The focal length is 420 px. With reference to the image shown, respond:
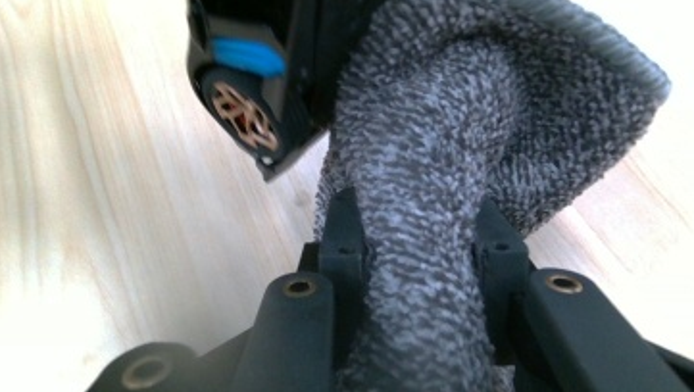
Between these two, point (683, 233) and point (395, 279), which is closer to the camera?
point (395, 279)

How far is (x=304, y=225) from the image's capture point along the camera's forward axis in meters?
0.147

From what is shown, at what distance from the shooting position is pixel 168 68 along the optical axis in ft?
0.627

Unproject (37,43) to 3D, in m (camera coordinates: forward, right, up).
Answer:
(0.208, -0.149, 0.074)

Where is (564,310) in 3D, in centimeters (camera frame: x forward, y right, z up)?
(6.2, 3.3, -1.8)

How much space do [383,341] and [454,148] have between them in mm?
39

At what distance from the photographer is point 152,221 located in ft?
0.505

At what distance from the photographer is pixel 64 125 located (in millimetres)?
181

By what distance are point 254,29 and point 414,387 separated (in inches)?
2.77

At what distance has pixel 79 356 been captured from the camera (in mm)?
134

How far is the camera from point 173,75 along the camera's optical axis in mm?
189

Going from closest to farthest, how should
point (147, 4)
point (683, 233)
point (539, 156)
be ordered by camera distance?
point (539, 156), point (683, 233), point (147, 4)

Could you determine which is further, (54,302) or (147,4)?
(147,4)

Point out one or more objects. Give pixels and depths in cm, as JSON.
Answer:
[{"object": "grey knitted sock", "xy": [462, 147], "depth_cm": 8.4}]

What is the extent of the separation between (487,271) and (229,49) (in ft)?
0.220

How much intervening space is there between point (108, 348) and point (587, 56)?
6.05 inches

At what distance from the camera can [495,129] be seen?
3.51 inches

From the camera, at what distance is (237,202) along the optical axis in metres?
0.155
